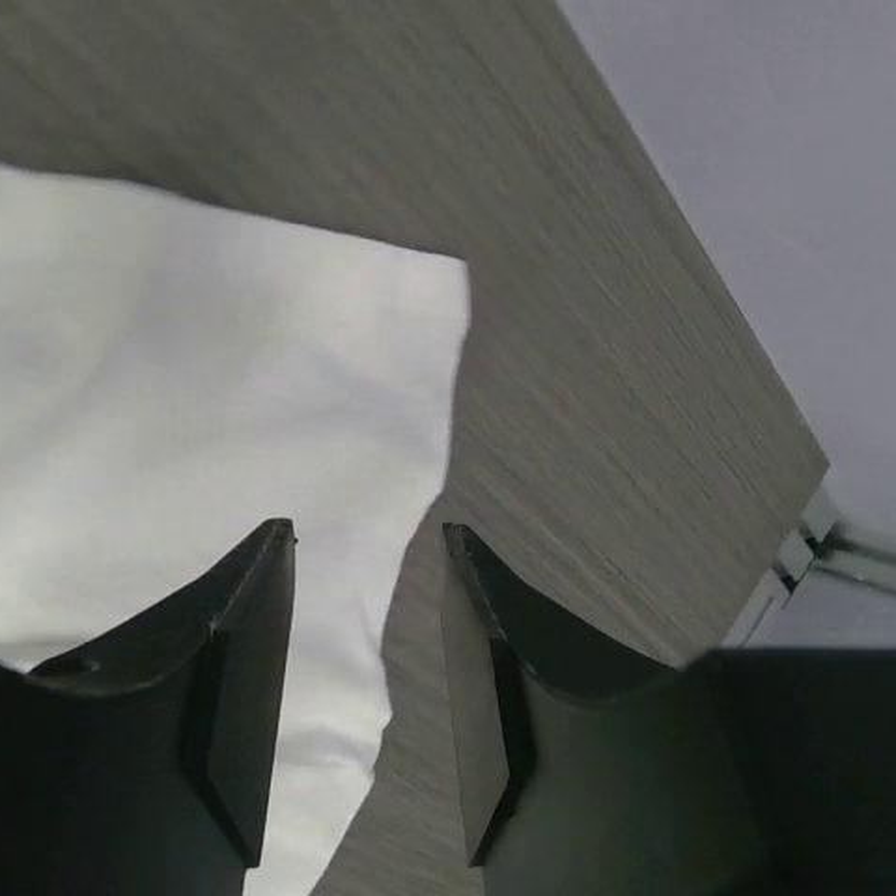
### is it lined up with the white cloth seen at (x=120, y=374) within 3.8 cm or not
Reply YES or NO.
NO

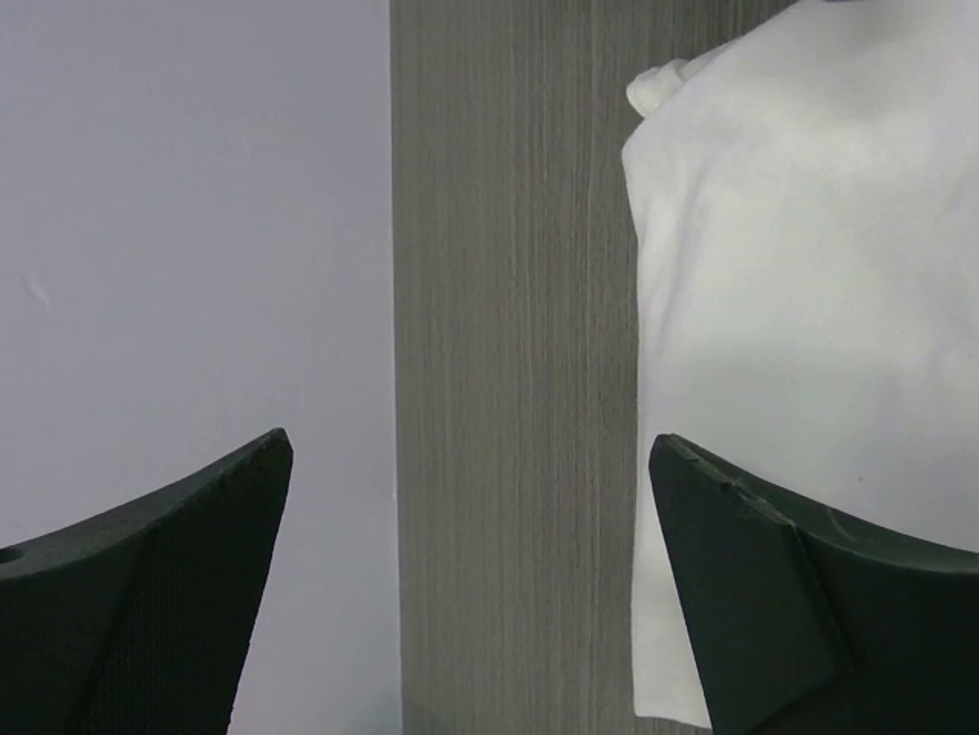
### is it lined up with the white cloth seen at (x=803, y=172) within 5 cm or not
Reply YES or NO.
NO

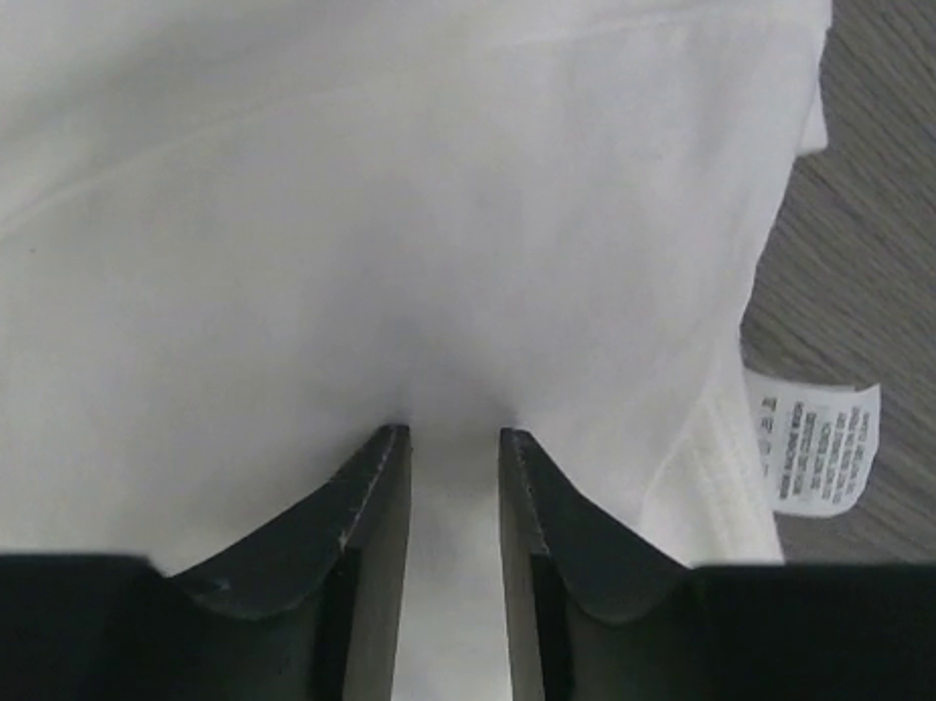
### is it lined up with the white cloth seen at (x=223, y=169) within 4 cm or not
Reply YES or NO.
NO

